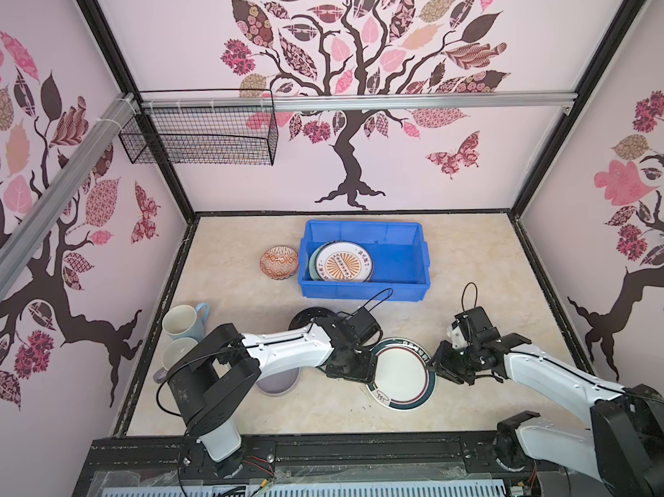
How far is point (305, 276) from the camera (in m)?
1.02
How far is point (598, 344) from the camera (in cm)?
90.9
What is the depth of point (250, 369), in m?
0.46
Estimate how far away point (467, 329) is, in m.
0.73
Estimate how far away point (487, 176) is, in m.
1.19
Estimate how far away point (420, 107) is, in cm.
98.9
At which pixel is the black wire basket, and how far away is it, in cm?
(158, 135), 99.4 cm
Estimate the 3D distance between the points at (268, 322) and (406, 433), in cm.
43.5
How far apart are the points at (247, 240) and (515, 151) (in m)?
0.94
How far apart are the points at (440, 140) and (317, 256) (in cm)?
52.3
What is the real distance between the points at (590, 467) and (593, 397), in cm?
11.7
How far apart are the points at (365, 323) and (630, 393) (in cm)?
41.4
